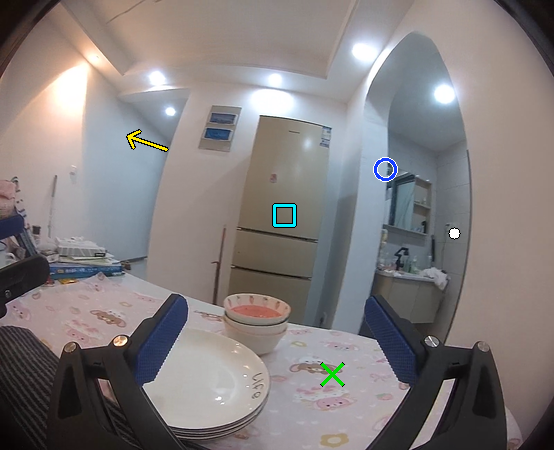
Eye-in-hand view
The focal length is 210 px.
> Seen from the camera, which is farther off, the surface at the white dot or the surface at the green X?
The surface at the white dot
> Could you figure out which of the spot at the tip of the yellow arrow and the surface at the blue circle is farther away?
The spot at the tip of the yellow arrow
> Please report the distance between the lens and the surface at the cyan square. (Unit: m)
~1.33 m
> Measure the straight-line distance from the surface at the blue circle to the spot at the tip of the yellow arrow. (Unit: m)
~3.32 m
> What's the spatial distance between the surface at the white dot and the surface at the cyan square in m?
~1.73 m
